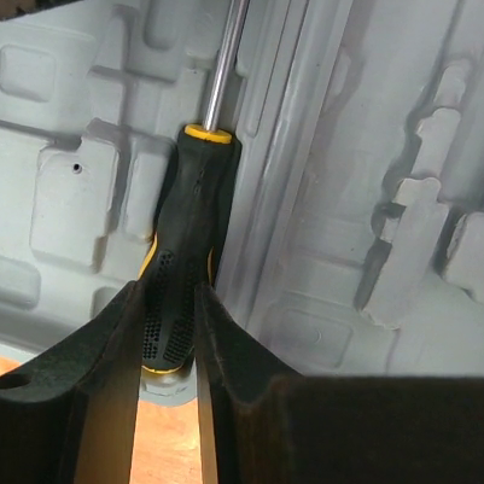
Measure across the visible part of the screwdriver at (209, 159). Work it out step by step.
True size ≈ 2.0 cm
Edges: (175, 151), (237, 167)
Apparent size = √((237 − 175)² + (167 − 151)²) = 64 px
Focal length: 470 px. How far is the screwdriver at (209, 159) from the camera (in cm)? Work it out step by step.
Depth = focal length × true size / apparent size = 470 × 2.0 / 64 = 14.7 cm
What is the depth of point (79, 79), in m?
0.15
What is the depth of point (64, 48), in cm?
14.7
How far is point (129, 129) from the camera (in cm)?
14.6
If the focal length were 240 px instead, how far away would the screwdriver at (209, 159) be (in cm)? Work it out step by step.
Depth = focal length × true size / apparent size = 240 × 2.0 / 64 = 7.5 cm
